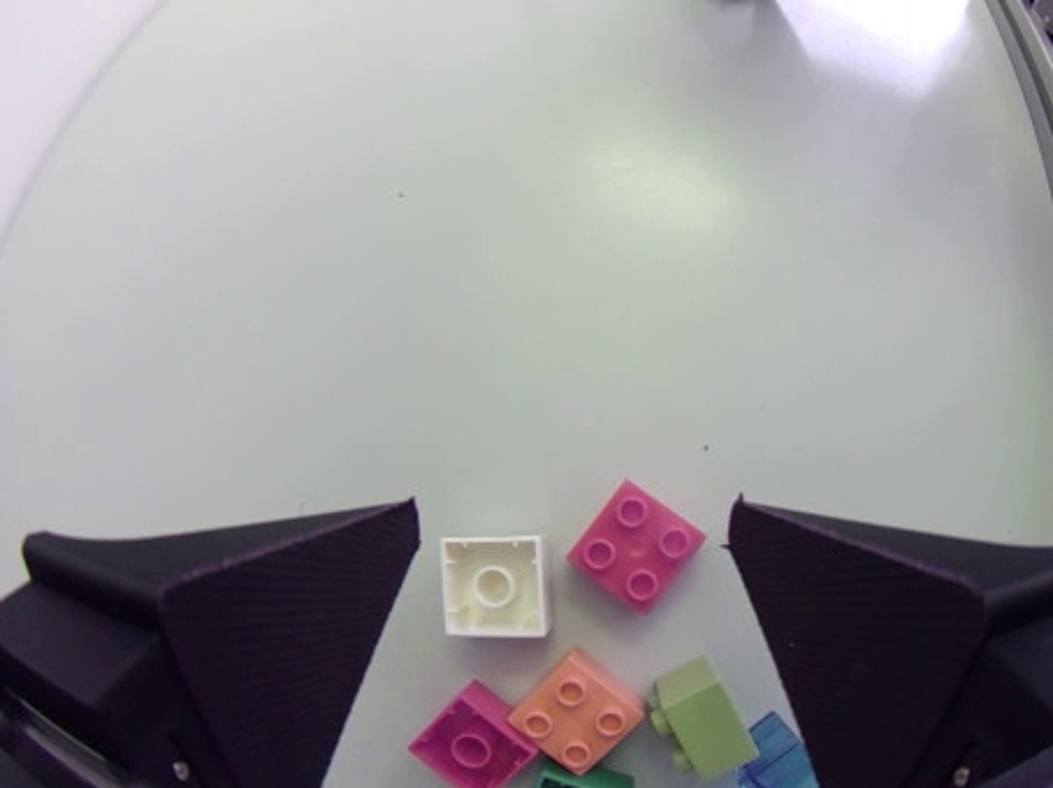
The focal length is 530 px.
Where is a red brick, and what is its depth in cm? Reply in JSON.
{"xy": [632, 541], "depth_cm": 15.1}
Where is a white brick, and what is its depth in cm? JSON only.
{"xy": [490, 587], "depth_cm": 15.7}
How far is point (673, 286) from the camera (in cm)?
19.4
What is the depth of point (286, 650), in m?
0.06
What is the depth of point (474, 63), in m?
0.24
